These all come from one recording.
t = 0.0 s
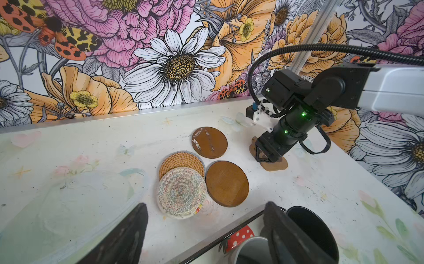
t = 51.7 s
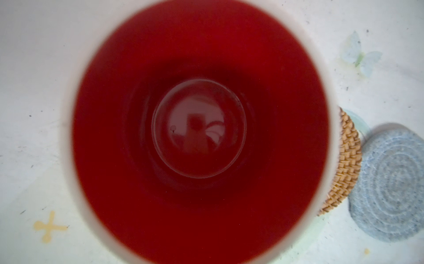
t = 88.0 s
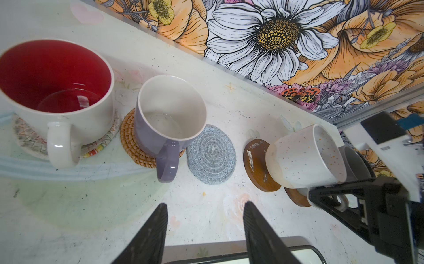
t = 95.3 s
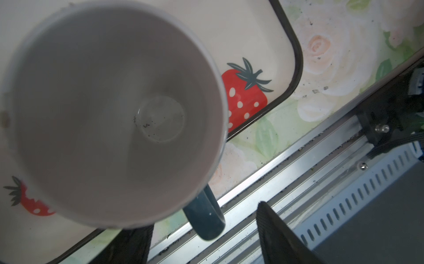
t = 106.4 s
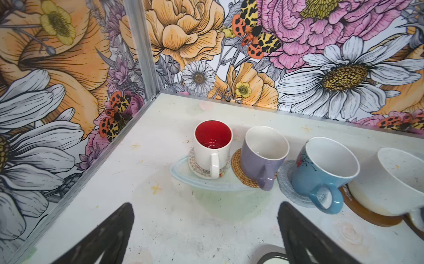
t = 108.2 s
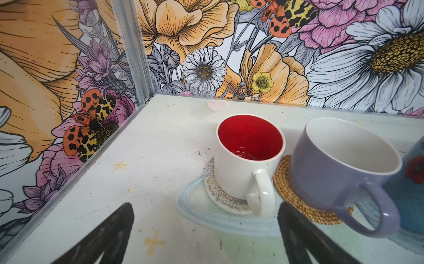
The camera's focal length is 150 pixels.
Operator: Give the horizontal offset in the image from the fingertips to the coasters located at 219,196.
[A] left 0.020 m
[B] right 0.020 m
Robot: B
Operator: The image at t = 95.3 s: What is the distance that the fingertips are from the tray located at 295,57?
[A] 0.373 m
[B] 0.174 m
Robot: B
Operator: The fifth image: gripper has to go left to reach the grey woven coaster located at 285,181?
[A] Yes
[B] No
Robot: B
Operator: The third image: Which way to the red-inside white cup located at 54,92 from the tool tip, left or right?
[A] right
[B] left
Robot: B
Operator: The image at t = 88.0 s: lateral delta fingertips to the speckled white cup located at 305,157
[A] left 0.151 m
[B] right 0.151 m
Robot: B
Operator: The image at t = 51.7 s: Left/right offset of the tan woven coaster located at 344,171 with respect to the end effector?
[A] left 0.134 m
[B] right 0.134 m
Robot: B
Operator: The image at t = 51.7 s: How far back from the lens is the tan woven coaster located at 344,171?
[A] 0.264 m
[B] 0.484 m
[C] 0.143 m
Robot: C
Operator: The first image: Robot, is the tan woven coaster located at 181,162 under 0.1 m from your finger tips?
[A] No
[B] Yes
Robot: A
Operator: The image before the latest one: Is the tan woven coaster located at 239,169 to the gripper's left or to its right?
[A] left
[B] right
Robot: B
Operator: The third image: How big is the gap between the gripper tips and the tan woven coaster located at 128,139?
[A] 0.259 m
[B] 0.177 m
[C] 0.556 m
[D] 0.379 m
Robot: B
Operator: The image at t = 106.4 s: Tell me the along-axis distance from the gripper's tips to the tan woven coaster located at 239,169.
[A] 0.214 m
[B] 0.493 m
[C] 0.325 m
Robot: A
